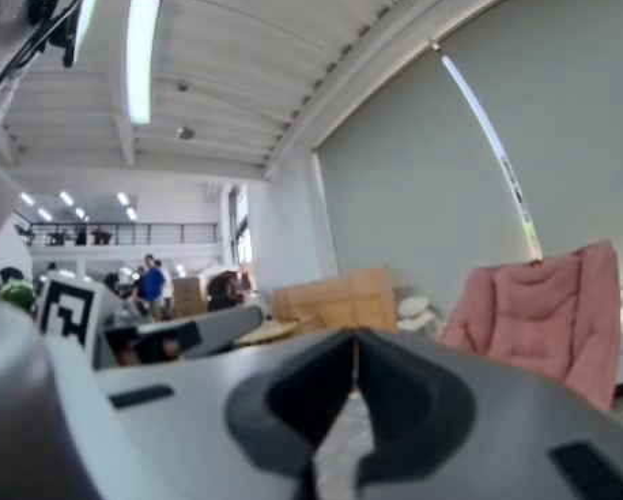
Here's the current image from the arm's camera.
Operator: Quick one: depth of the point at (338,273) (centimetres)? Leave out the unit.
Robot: 214.2
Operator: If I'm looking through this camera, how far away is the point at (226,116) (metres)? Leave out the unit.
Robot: 2.025
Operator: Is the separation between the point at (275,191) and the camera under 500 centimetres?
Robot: Yes.
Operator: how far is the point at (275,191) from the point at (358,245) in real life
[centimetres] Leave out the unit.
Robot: 167.9
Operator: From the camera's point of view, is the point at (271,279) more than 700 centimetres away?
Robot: No.
